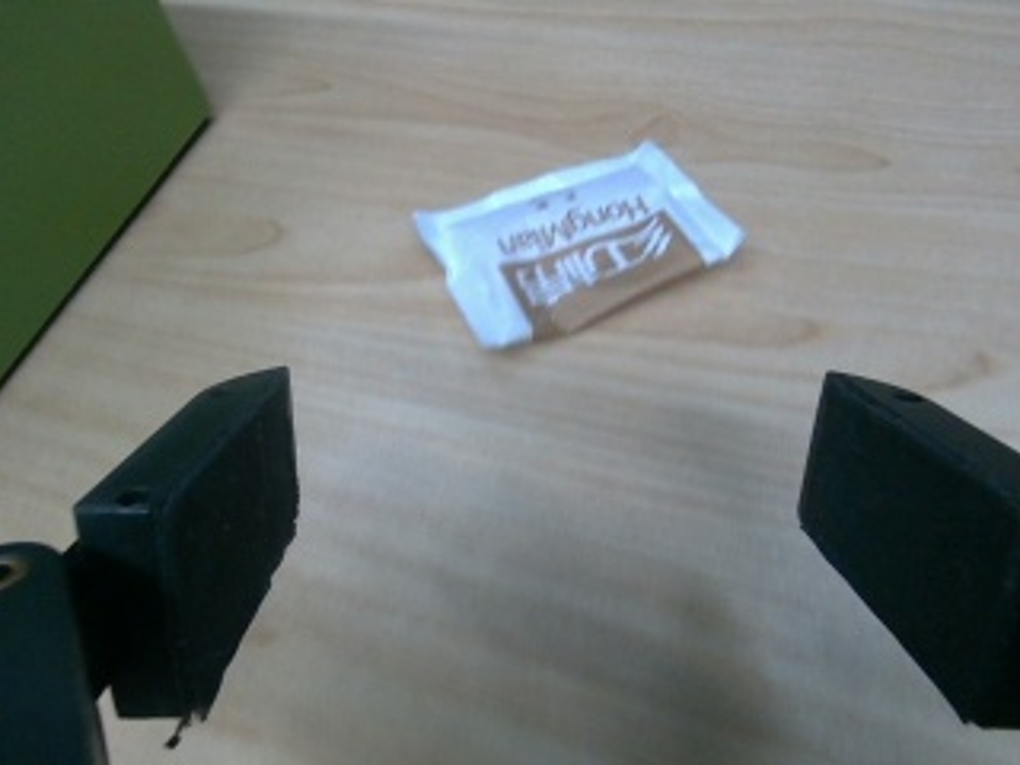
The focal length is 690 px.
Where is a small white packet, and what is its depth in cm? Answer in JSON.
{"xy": [559, 247], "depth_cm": 17.1}
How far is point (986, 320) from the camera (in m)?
0.149
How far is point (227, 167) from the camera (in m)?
0.205
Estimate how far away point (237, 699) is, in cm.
12.4
